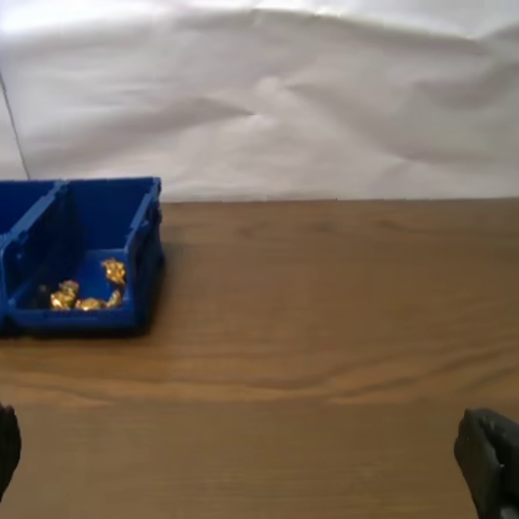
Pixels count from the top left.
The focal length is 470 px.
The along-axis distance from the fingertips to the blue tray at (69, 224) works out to 0.342 metres.
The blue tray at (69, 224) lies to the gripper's left.
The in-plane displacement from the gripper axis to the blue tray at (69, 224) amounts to 0.173 metres left and 0.108 metres down.
